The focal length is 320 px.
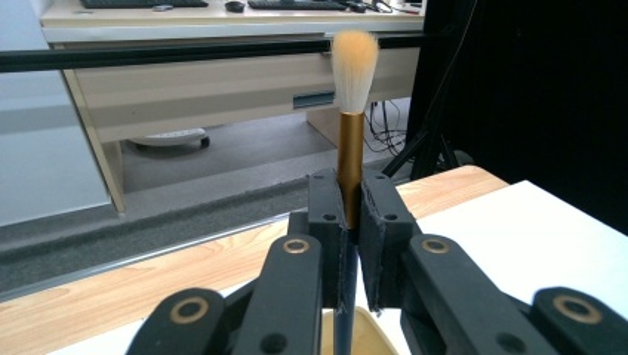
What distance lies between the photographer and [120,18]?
3.265 ft

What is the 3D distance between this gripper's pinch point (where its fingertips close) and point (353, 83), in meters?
0.041

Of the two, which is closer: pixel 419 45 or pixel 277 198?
pixel 419 45

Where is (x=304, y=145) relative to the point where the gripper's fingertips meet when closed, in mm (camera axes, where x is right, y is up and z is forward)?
(-69, 196, 1776)

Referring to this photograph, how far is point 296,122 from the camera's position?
7.096 ft

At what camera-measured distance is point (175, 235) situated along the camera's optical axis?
124.7cm

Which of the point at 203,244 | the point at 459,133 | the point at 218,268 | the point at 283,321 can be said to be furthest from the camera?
the point at 459,133

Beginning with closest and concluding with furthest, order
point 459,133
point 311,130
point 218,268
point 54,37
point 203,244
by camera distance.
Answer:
point 218,268 < point 203,244 < point 54,37 < point 459,133 < point 311,130

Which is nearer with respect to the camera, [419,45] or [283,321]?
[283,321]

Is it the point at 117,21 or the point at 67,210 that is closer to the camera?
the point at 117,21

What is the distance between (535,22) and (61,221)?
73.94 inches

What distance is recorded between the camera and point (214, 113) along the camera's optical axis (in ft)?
4.313

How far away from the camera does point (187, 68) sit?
1.178 metres

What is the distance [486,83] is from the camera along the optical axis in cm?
134.2

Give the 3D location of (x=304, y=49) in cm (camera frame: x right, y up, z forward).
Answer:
(-3.2, 40.3, 100.6)

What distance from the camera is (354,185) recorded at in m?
0.102

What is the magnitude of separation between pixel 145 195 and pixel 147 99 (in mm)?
469

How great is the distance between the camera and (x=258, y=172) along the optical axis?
162.5cm

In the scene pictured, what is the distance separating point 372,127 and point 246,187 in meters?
0.845

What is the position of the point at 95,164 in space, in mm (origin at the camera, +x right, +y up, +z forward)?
(-806, 48, 1175)

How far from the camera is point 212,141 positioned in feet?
6.164

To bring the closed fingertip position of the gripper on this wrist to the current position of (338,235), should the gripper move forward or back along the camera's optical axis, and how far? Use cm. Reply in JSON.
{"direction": "back", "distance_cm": 3.4}

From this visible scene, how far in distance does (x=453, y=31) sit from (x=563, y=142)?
566mm

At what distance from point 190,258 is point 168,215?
1049 millimetres

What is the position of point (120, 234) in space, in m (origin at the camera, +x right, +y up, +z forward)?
(-0.749, -0.219, 1.236)

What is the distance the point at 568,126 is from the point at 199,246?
4.009ft

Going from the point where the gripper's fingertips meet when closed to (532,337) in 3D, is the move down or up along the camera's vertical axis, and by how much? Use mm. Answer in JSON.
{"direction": "down", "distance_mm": 16}
